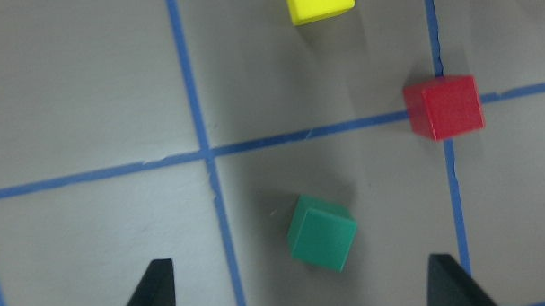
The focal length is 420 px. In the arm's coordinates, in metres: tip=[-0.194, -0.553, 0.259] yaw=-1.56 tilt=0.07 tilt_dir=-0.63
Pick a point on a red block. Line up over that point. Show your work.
Red block: pixel (443, 105)
Where the gripper would land: (269, 160)
Error right in the picture ~ 0.154 m
Error up in the picture ~ 0.052 m
Picture right, in the arm's axes = (cos(yaw), sin(yaw)) = (cos(-1.56), sin(-1.56)) = (0.011, -1.000)
Picture up, in the arm's axes = (-sin(yaw), cos(yaw)) = (1.000, 0.011)
Move = error right * picture right + error up * picture up = 0.154 * (0.011, -1.000) + 0.052 * (1.000, 0.011) = (0.054, -0.153) m
New position = tip + move = (-0.194, -0.553) + (0.054, -0.153) = (-0.140, -0.706) m
Length of the move = sqrt(0.054**2 + (-0.153)**2) = 0.162 m
Lined up already (within 0.02 m)? 0.162 >= 0.02, so no
